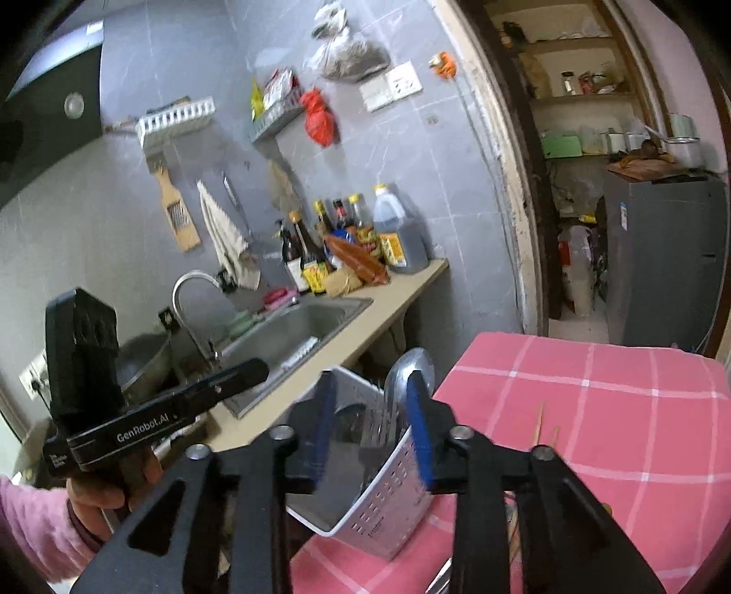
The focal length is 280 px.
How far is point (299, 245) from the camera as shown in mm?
865

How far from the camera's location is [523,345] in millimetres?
375

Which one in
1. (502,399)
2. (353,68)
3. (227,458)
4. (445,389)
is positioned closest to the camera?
(227,458)

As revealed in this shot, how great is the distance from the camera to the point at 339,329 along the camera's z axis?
62.0 centimetres

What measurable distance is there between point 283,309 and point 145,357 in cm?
47.0

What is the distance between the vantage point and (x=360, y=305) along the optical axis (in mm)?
695

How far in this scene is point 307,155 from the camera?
2.851ft

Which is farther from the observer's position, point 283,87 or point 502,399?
point 283,87

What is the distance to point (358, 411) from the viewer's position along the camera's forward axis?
22.7 centimetres

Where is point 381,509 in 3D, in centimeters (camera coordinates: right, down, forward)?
(1.0, 14.5, 16.6)

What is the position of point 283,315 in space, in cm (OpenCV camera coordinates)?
(-26.9, 2.3, 87.6)

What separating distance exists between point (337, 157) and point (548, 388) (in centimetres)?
83.4

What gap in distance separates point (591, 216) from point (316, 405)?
6.192ft

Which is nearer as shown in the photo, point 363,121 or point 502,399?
point 502,399

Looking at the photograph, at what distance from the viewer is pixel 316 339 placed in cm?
81.7

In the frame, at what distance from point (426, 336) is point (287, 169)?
2.689ft

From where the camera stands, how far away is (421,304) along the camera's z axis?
935mm

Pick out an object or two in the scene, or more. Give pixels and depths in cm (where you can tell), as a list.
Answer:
- large spoon (409, 366)
- white perforated utensil holder (379, 503): 16.3 cm
